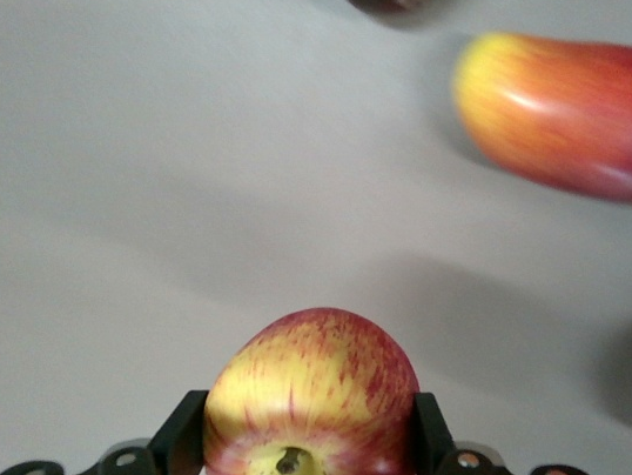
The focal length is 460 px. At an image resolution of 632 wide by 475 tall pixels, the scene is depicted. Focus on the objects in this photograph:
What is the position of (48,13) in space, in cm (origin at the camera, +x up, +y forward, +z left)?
(13.9, 29.5, 16.6)

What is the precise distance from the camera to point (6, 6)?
0.301 metres

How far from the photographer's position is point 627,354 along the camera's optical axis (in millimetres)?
255

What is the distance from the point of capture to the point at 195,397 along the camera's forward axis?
0.488 ft

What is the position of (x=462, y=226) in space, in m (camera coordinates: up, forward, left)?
(0.006, 0.261, -0.085)

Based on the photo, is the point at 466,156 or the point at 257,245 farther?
the point at 257,245

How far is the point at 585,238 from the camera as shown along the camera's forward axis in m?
0.245

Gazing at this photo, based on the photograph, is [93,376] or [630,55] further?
[93,376]

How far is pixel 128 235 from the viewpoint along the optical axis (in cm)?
32.5

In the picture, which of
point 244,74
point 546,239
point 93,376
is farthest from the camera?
point 93,376

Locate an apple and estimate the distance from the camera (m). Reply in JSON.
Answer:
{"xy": [313, 417], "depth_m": 0.122}

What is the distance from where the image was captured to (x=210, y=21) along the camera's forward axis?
27.0 cm

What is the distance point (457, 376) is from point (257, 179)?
17.9cm

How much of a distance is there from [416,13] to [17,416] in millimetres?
454

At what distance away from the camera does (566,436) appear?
278 millimetres

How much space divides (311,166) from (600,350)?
0.672 ft

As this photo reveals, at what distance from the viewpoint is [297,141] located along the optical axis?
27.5cm

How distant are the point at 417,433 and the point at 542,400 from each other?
0.613 feet
